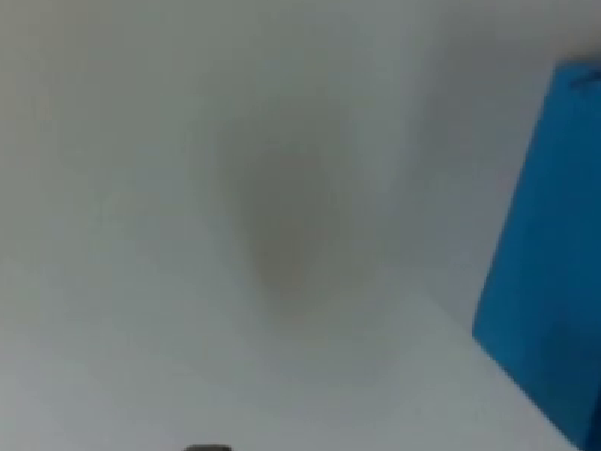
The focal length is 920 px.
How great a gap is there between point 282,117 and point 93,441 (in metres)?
0.068

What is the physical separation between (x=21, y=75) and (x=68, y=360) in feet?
0.164

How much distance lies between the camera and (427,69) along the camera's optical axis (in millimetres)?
158

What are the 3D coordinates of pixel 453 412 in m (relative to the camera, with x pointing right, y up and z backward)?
(0.028, -0.035, -0.170)

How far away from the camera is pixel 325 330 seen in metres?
0.165

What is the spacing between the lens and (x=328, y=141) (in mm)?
159

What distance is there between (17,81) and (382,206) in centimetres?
6.5

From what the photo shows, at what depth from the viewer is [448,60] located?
0.158 meters

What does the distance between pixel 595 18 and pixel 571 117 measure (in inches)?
0.86

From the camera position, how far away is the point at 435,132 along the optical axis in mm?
160

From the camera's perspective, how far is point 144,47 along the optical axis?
0.501 feet

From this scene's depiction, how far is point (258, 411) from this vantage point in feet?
0.547

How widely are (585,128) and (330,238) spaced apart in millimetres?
46

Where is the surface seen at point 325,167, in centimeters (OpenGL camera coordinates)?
(0.4, 1.0, -15.9)

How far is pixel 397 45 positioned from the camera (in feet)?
0.514

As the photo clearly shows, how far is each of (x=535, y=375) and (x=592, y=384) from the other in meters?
0.017

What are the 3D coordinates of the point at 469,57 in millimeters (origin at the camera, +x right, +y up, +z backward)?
(29, 28, -158)

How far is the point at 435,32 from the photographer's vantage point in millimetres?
157
